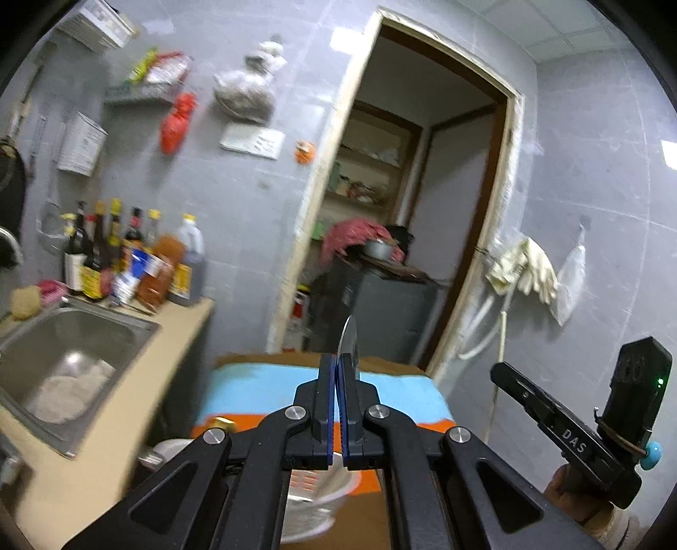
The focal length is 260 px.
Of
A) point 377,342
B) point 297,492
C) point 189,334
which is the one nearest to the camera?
point 297,492

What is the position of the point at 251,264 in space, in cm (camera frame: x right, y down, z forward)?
(-25.3, -9.4, 76.0)

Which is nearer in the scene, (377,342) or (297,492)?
(297,492)

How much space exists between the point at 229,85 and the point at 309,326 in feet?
5.30

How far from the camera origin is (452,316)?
3.419 feet

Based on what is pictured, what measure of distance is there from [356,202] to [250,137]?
4.934ft

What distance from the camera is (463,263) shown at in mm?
1026

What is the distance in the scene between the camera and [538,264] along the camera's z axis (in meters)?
0.69

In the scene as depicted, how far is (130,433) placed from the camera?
249 mm

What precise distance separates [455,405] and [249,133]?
52.78 inches

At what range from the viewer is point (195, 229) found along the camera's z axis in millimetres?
631

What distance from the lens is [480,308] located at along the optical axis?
3.214ft

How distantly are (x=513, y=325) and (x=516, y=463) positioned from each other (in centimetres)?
54.2

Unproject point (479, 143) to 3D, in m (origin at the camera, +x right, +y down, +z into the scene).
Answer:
(0.860, -0.904, 1.181)

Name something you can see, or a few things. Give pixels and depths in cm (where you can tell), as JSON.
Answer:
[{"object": "chopstick", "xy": [503, 328]}, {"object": "white slotted utensil basket", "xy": [315, 497]}, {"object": "steel sink", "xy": [63, 338]}, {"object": "grey fridge", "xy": [381, 313], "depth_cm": 132.3}, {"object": "metal spoon", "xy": [348, 343], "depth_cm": 13.2}]

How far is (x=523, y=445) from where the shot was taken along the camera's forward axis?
63.0cm

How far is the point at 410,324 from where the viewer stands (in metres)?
1.41
